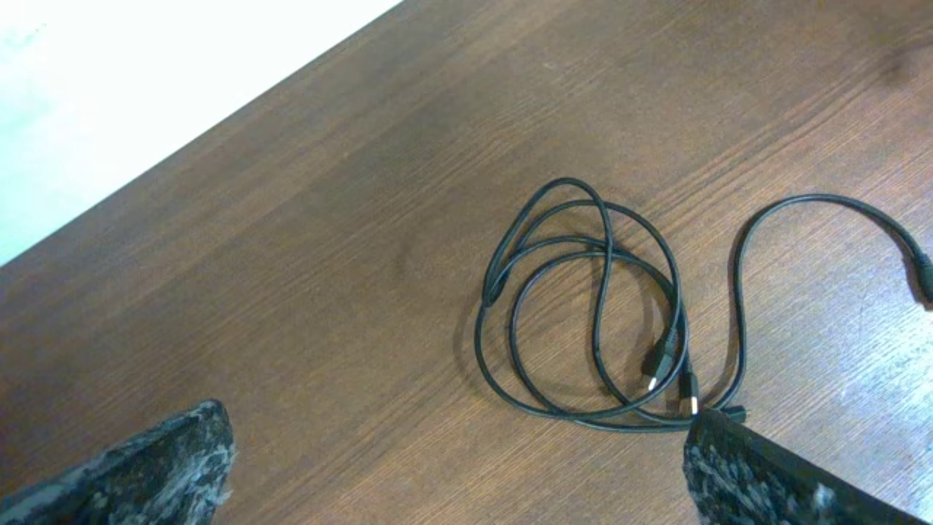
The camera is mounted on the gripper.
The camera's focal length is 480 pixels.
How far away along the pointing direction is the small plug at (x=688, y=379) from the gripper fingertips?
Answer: Close to 231 millimetres.
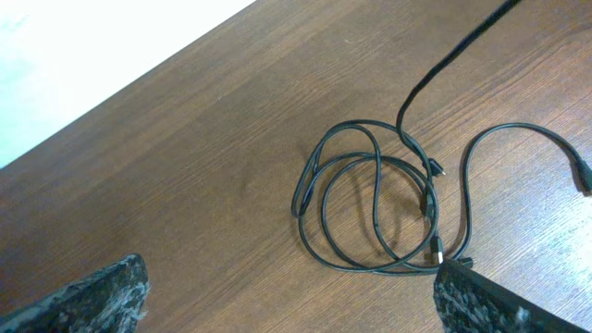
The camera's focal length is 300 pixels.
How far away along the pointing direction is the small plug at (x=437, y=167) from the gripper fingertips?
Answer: Close to 298 millimetres.
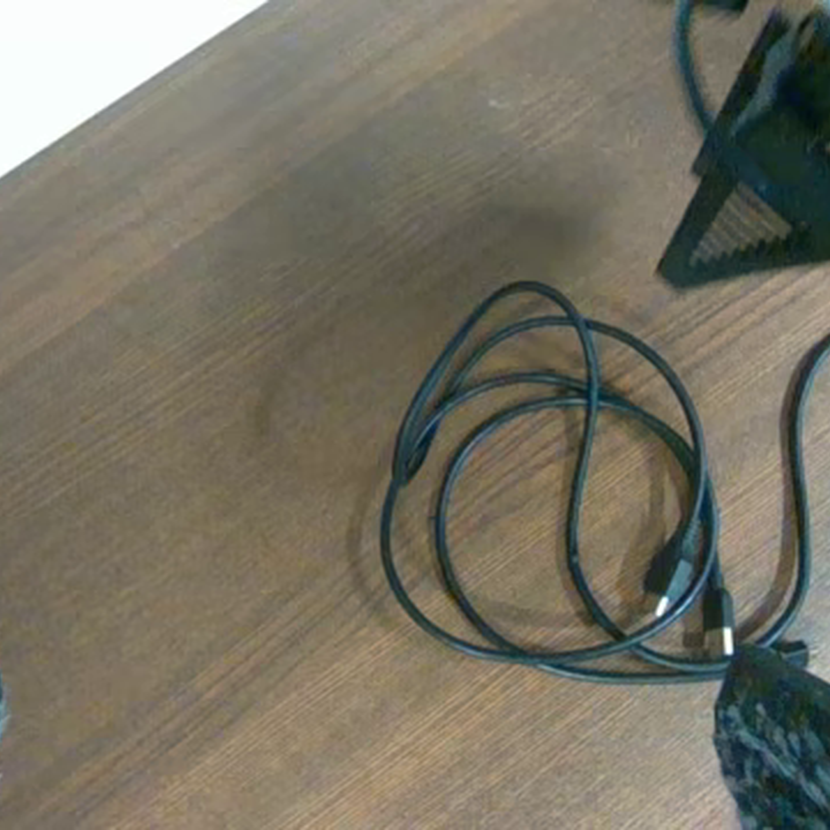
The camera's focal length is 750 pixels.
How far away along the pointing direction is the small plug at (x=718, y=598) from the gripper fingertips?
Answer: Close to 232 millimetres.
